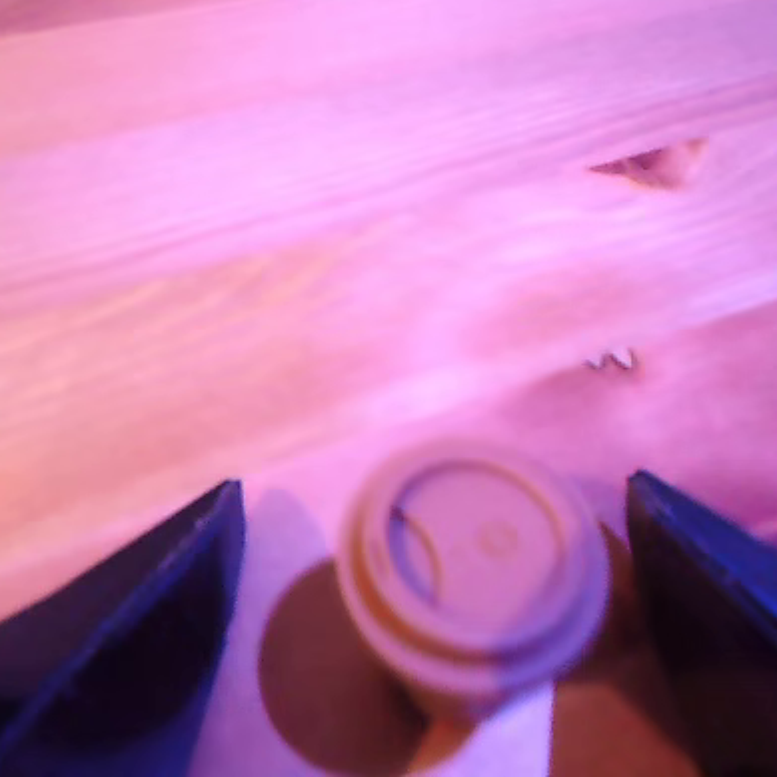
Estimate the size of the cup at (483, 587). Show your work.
Real size ≈ 3.0 cm
Edges: (408, 451), (537, 684)
Size in the image = √((537 − 408)² + (684 − 451)²) = 266 px
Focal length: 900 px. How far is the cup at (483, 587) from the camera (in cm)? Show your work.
Distance = focal length × real size ÷ size in the image = 900 × 3.0 ÷ 266 = 10.2 cm
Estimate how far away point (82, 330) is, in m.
0.159
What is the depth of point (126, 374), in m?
0.153
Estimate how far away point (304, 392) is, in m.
0.151
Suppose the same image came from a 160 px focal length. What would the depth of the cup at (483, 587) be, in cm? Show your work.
Distance = focal length × real size ÷ size in the image = 160 × 3.0 ÷ 266 = 1.8 cm
